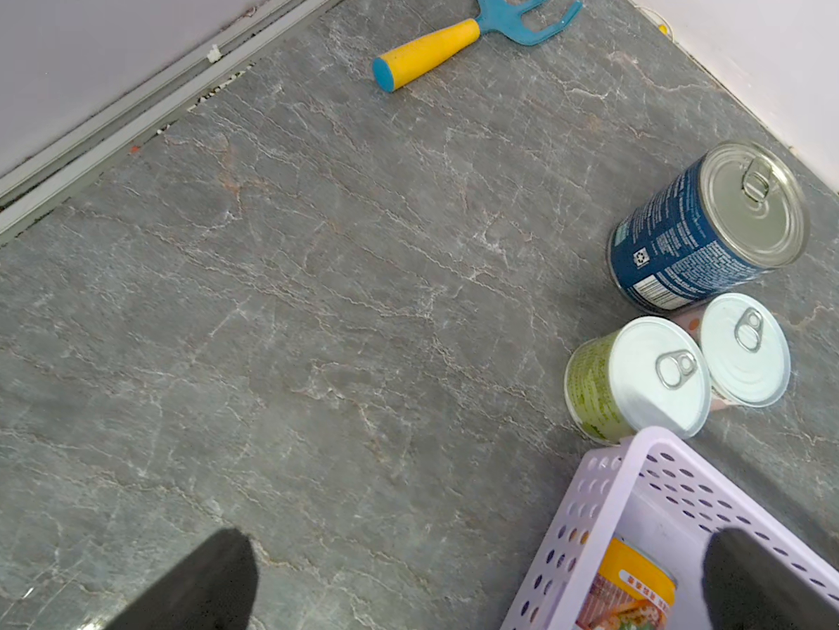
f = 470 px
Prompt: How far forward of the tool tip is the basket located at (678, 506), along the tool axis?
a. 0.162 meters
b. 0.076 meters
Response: a

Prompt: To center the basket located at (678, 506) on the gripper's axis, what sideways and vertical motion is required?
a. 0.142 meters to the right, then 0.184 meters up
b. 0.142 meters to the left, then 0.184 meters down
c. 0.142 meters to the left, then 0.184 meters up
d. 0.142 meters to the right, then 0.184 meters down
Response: d

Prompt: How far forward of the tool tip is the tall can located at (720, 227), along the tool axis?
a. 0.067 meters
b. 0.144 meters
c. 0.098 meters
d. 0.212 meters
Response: d

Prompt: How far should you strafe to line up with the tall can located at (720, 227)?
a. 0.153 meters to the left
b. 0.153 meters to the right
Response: b

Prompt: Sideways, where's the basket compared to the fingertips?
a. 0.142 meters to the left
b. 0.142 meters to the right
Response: b

